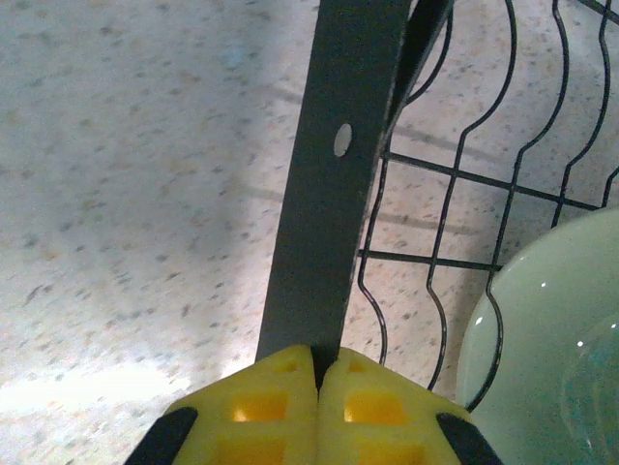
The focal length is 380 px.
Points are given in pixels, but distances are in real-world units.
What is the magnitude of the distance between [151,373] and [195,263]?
4.4 centimetres

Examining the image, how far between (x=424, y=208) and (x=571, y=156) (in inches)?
4.33

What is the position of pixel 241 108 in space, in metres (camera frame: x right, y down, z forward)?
(-0.025, -0.046, 0.138)

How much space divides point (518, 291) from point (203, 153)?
0.520 ft

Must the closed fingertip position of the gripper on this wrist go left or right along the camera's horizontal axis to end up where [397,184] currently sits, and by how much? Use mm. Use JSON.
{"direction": "right", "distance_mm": 39}

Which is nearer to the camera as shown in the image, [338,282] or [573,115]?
[338,282]

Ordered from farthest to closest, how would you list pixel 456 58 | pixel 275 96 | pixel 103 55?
pixel 456 58 → pixel 275 96 → pixel 103 55

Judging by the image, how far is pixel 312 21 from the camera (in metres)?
0.145

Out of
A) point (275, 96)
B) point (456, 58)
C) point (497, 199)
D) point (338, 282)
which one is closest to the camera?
point (338, 282)

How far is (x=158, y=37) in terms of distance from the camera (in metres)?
0.124

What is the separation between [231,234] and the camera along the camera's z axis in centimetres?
14.3

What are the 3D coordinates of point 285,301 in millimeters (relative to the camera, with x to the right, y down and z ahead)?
(-7, 20, 108)

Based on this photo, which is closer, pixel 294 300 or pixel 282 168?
pixel 294 300

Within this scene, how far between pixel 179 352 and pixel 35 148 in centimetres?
8.4

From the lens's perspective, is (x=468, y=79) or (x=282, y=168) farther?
(x=468, y=79)

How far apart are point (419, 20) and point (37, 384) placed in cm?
15.4

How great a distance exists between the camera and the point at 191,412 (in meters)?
0.063

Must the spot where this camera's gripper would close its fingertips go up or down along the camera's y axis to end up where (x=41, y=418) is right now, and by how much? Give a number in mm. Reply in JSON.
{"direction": "down", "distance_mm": 28}

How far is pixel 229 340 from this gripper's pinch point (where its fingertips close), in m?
0.065

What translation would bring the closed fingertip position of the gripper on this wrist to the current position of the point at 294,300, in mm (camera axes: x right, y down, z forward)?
(-5, -15, 10)

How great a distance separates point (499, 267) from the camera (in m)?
0.204

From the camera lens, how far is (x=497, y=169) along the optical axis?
194mm

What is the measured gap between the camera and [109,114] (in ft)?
0.399

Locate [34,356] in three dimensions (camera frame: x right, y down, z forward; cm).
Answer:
(-9.0, 4.1, 12.2)

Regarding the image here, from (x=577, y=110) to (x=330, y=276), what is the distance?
210 mm

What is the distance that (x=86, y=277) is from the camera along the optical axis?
0.412ft

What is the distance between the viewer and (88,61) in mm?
117
